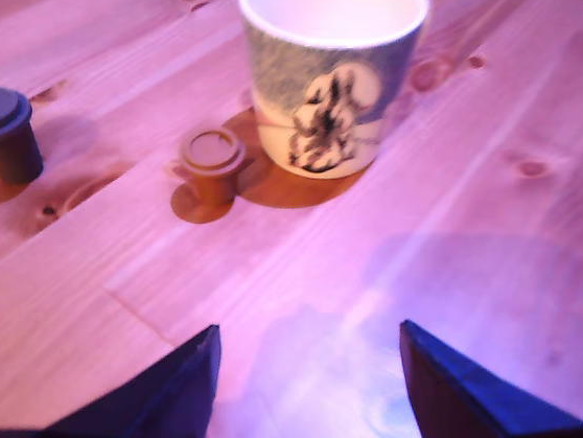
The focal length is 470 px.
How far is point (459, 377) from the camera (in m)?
0.09
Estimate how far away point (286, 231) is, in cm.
22.9
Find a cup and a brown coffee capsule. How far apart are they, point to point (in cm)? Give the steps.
Cup: at (310, 98), depth ~ 20.7 cm
Brown coffee capsule: at (213, 153), depth ~ 22.2 cm
Gap in the image plane ~ 5.0 cm
Depth gap = 22.2 - 20.7 = 1.5 cm
Total distance = sqrt(gap in the image plane**2 + depth gap**2) = sqrt(5.0**2 + 1.5**2) = 5.2 cm
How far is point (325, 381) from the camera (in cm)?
18.5
